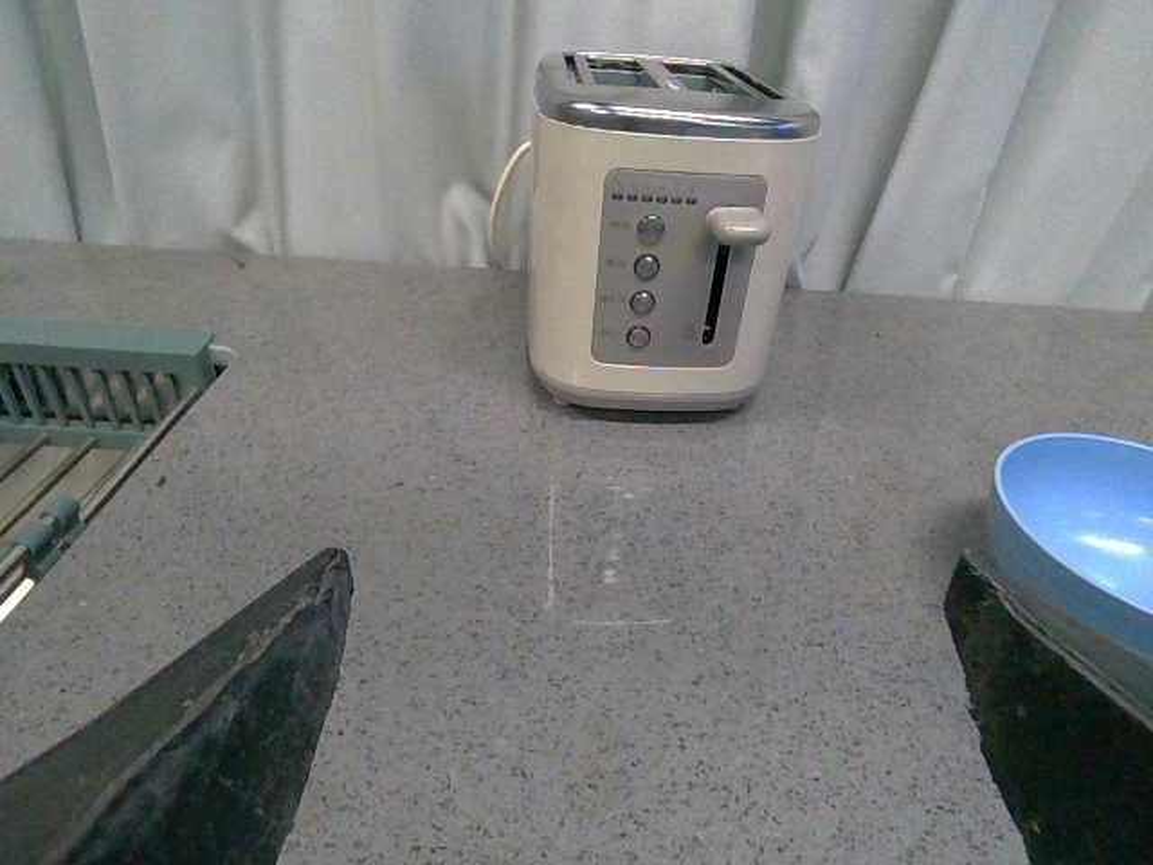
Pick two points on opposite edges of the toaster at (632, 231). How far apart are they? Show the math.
Physical size ≈ 15.0 cm
Opposite edges: (533, 226), (793, 241)
Apparent size = √((793 - 533)² + (241 - 226)²) = 260 px
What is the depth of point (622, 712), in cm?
28.4
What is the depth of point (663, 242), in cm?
39.3
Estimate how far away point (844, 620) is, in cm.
33.4
